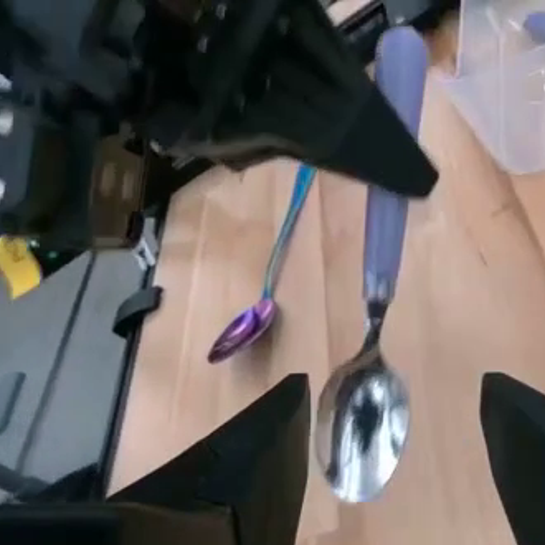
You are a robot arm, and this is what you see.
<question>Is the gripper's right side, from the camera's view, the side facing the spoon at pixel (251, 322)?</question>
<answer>no</answer>
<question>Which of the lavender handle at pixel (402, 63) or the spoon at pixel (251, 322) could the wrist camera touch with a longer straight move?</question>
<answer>the spoon</answer>
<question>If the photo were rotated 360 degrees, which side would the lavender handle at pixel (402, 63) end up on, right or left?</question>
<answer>right</answer>
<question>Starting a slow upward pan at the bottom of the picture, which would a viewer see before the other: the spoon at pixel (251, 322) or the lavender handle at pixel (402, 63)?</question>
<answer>the spoon</answer>
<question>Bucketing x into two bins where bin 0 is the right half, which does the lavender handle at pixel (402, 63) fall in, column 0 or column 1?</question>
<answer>column 0</answer>
